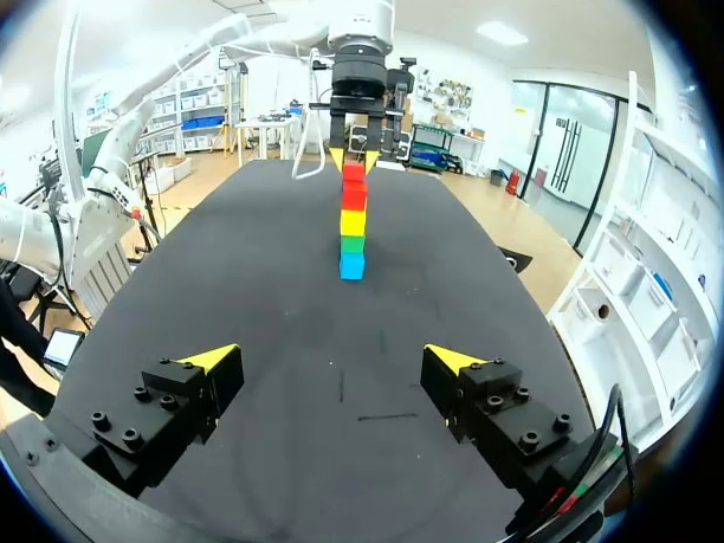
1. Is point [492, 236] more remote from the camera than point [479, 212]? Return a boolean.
false
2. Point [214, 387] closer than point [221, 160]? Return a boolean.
true
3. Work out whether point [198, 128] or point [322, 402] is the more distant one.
point [198, 128]
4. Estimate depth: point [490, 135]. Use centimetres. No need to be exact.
~370 centimeters
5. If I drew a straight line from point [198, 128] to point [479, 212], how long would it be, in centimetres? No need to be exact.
~499 centimeters
